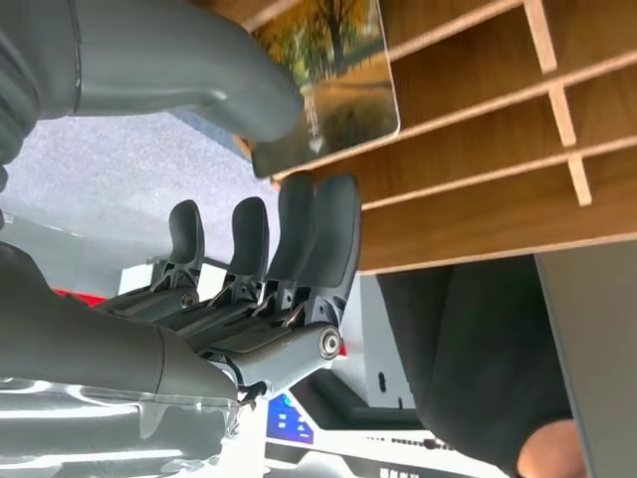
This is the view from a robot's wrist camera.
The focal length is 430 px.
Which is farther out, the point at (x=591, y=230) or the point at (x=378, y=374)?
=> the point at (x=378, y=374)
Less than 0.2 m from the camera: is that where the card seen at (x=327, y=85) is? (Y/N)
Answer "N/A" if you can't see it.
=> Y
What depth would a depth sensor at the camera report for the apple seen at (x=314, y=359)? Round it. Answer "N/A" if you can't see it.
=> N/A
